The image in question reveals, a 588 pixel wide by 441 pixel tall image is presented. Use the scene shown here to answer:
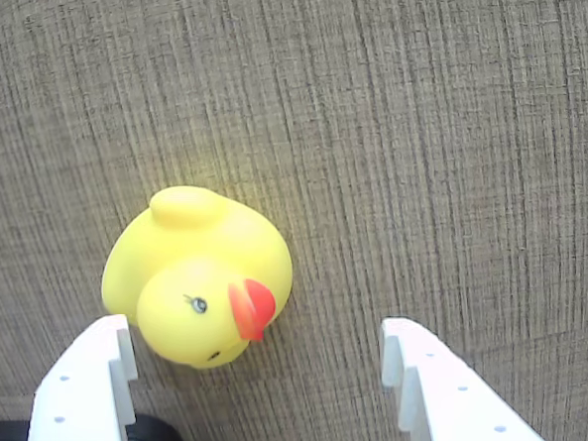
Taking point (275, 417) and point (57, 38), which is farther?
point (275, 417)

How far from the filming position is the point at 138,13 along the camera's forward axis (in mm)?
94

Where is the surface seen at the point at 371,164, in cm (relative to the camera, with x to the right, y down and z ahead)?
(1.5, -1.1, 10.6)

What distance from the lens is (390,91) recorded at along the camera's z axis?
0.329 ft

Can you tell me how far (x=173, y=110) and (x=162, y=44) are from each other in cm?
1.4

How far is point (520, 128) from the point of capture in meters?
0.10

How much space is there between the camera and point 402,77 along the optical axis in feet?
0.33

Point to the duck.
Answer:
[197, 275]

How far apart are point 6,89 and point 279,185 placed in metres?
0.07

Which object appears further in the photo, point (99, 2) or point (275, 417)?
point (275, 417)

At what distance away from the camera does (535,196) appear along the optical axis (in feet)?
0.35

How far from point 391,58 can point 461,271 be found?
1.91 inches

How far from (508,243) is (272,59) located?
0.207 ft

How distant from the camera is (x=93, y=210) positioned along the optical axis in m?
0.11

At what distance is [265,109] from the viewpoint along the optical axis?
0.10 metres

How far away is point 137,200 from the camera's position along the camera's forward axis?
110mm

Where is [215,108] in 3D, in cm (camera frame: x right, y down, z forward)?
(-1.5, -2.2, 10.3)
